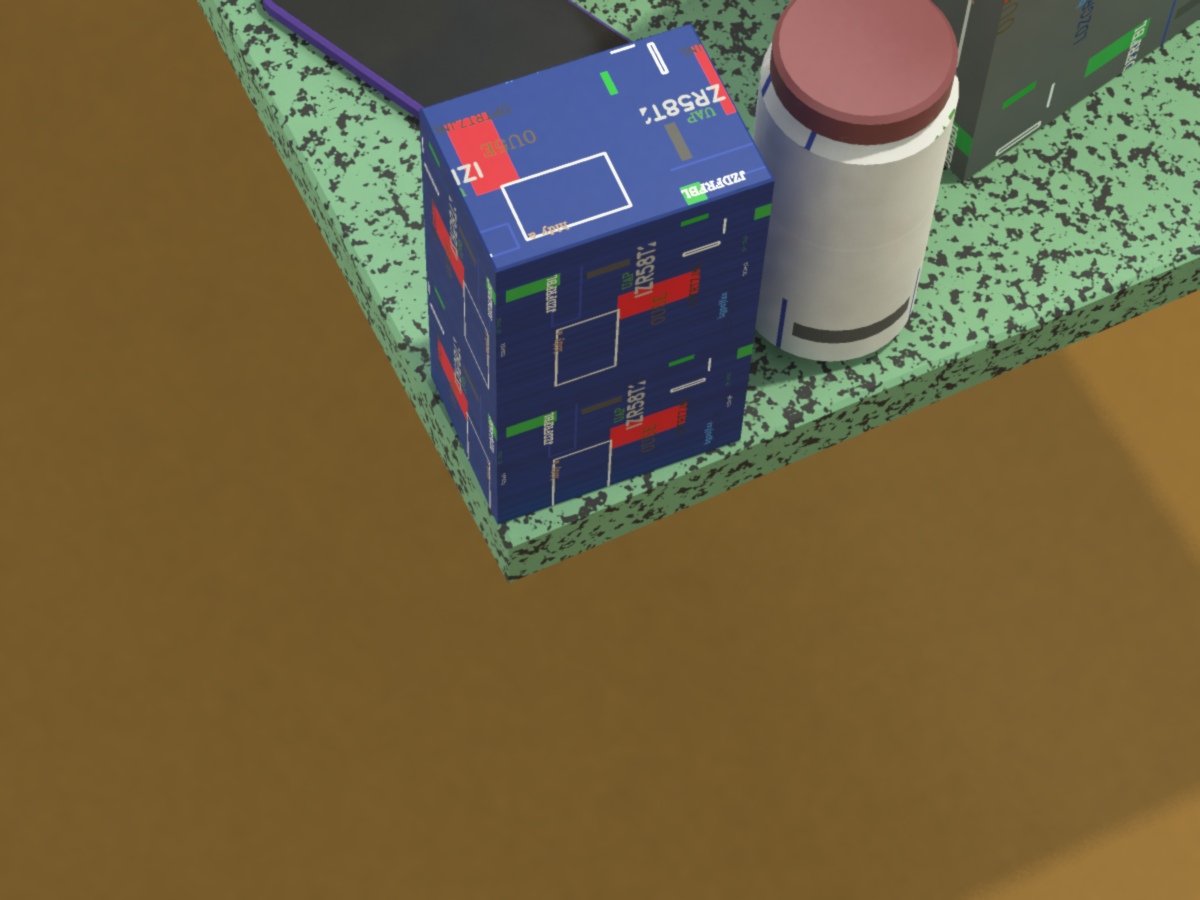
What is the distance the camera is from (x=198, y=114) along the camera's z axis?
208.4cm

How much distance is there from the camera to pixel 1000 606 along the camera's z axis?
191.2 cm

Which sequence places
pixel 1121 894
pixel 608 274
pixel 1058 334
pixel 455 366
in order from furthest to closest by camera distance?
pixel 1121 894 > pixel 1058 334 > pixel 455 366 > pixel 608 274

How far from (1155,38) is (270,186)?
1016 millimetres

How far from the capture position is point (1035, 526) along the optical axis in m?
1.941

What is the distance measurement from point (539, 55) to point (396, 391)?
865 millimetres

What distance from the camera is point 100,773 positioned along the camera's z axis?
1840 mm

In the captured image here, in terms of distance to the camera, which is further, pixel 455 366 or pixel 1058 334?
pixel 1058 334

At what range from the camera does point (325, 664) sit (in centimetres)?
188.0

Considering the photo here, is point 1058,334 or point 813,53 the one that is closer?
point 813,53

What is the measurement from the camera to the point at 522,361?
950mm

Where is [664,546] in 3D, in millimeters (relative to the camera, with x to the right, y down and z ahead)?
(41, 61, 1927)

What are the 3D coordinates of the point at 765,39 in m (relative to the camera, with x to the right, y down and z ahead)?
(0.063, -0.155, 1.144)

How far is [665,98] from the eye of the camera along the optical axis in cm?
93.2

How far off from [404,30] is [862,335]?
0.216m

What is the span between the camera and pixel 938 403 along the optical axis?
1.984m

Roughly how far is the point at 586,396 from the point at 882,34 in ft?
0.493
